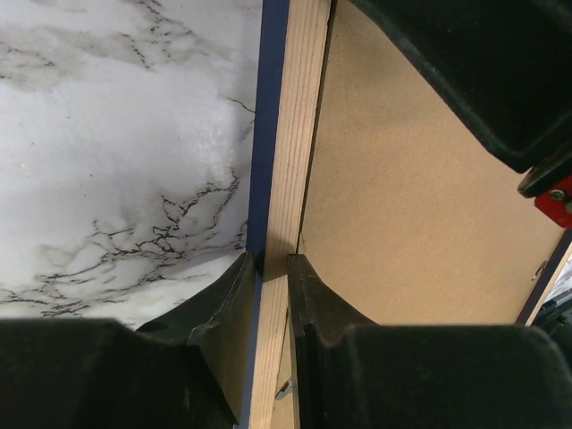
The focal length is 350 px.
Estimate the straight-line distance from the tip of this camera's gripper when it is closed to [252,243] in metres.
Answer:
0.013

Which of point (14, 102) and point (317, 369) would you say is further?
point (14, 102)

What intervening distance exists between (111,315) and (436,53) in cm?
14.6

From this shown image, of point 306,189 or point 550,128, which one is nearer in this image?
point 550,128

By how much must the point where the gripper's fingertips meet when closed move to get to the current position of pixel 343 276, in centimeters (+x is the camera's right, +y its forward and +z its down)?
(3.6, 4.0, 1.2)

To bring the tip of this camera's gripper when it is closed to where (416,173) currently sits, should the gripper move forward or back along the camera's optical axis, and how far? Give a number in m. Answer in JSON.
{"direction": "forward", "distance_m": 0.033}

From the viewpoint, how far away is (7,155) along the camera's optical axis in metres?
0.102

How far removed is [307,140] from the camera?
0.128 metres

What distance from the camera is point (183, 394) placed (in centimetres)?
5.0

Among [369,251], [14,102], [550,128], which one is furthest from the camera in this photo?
[369,251]

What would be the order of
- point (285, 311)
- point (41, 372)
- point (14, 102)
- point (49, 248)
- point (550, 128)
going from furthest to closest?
point (285, 311) → point (49, 248) → point (14, 102) → point (550, 128) → point (41, 372)

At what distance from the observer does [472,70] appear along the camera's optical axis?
7.6cm

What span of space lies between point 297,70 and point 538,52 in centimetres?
6.8

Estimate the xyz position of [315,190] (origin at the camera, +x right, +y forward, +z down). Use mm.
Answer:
(11, 151, -12)

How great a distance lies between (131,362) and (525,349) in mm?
38

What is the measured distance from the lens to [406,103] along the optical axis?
159 millimetres

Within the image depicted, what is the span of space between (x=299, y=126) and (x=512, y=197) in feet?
0.665

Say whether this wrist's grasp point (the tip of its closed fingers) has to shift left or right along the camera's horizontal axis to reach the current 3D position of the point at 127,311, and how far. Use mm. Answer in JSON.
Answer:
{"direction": "left", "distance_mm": 61}

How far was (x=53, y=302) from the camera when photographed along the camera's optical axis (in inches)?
5.06

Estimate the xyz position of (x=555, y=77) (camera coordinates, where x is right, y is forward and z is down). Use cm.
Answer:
(5.2, 6.7, -2.7)

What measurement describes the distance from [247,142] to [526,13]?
0.094 meters

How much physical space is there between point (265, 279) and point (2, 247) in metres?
0.093

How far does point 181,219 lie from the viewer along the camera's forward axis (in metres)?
0.139

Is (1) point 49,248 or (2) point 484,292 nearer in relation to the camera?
(1) point 49,248

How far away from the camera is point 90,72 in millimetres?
103

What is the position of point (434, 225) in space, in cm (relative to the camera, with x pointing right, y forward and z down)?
(8.9, 21.2, 0.4)

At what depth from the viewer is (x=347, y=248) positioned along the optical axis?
180 mm
